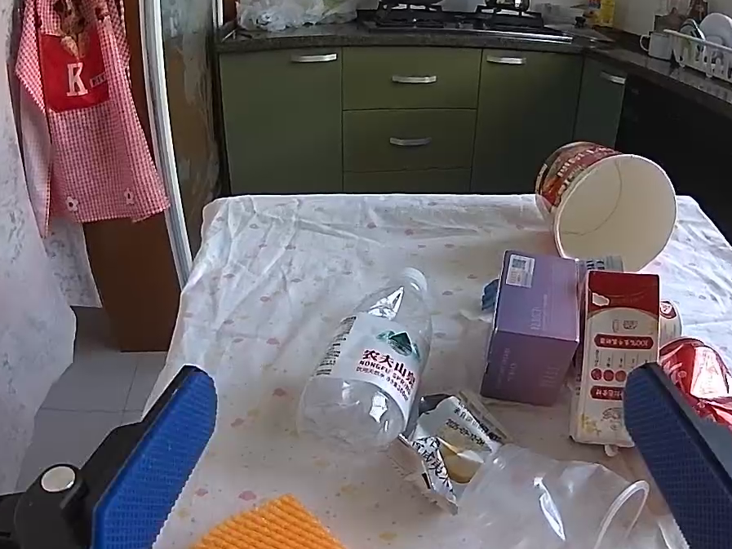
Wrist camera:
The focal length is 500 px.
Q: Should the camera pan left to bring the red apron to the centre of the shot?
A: Yes
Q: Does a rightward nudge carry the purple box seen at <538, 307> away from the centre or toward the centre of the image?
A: Away from the centre
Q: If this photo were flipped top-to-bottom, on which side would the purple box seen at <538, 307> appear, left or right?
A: Right
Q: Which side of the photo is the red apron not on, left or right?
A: Right
